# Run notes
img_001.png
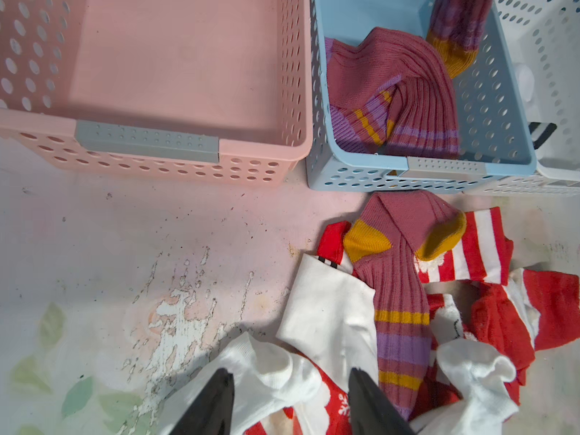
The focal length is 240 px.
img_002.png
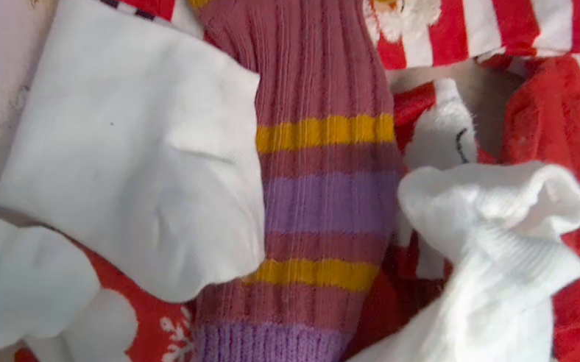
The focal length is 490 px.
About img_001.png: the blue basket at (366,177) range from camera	9 inches
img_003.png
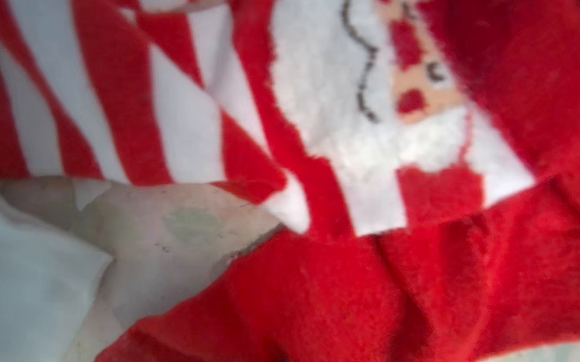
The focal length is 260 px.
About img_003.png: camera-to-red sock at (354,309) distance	4 inches
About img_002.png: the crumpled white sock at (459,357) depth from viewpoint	5 inches
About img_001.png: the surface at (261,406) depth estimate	7 inches
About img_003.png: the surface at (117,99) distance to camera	3 inches
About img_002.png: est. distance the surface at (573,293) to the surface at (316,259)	5 inches
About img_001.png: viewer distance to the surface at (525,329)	10 inches
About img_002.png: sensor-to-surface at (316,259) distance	7 inches
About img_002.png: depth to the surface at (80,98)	6 inches
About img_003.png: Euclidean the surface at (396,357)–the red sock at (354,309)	1 inch
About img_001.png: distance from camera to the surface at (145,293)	8 inches
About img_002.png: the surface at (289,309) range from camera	6 inches
